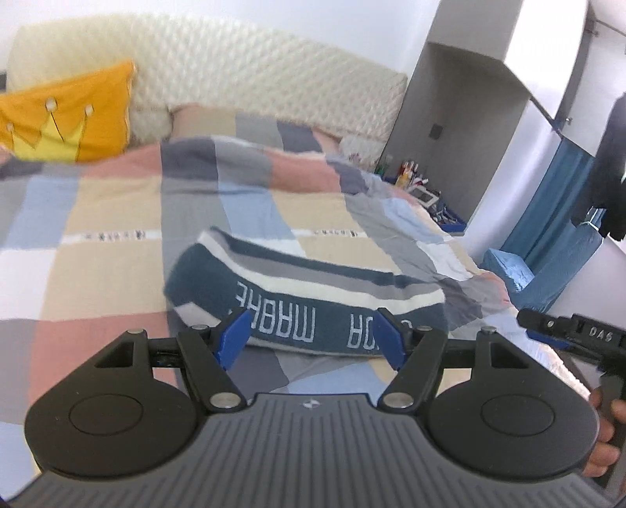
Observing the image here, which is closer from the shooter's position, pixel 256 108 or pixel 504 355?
pixel 504 355

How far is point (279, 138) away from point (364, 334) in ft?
2.738

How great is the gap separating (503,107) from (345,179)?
40.81 inches

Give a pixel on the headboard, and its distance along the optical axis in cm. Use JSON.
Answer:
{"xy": [254, 78], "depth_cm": 101.1}

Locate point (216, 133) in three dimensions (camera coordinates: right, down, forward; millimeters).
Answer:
(-340, -393, 920)

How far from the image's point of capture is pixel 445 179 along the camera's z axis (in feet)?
5.304

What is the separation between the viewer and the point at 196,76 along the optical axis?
0.907 m

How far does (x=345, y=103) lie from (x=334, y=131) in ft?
0.474

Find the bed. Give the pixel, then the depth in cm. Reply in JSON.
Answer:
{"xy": [98, 250], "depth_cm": 47.1}

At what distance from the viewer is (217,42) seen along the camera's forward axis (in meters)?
0.862

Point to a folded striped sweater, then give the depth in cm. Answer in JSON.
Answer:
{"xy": [305, 297], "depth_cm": 45.8}

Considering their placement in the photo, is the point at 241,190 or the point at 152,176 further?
the point at 241,190

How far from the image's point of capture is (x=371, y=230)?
90.5 cm

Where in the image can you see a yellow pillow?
(67,117)

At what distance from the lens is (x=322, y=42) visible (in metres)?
1.054

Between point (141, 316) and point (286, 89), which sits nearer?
point (141, 316)

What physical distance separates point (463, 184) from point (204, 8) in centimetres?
157.3

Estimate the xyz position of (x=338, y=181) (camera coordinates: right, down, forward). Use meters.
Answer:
(0.081, -0.231, 1.015)

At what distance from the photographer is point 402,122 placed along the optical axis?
4.714 ft

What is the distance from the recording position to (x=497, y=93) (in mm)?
1212

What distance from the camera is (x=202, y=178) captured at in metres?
0.784
